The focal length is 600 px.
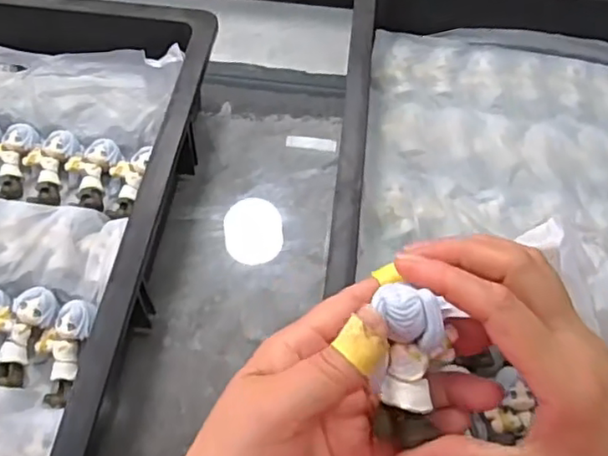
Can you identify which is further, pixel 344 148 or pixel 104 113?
pixel 104 113

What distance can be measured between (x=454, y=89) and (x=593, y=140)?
0.11 metres

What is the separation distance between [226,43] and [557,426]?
43.1 centimetres

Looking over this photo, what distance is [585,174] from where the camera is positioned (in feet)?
1.52

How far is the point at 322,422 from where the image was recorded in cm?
27.0

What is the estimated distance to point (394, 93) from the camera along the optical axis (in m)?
0.50

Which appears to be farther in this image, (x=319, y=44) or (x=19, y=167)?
(x=319, y=44)

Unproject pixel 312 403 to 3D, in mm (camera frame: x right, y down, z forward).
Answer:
(2, 62, 236)

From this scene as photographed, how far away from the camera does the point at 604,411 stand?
0.25 metres

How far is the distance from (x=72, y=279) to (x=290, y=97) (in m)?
0.24

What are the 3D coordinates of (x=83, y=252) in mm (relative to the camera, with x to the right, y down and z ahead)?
(-154, 14, 420)

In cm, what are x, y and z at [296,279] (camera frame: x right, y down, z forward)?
(-0.6, 3.3, 44.6)

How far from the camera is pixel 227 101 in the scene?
0.52 meters

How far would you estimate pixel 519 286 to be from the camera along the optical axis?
262mm

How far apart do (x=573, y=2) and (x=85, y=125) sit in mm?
404

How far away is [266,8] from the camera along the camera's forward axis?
23.19 inches

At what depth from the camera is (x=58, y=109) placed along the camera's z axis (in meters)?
0.47

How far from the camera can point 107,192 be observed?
0.46 meters

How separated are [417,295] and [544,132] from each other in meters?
0.28

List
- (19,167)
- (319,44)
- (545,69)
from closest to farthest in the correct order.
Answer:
(19,167), (545,69), (319,44)

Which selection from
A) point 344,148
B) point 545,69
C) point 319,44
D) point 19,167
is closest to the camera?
point 344,148

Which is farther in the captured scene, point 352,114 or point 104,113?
point 104,113

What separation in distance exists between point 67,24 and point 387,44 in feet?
0.90
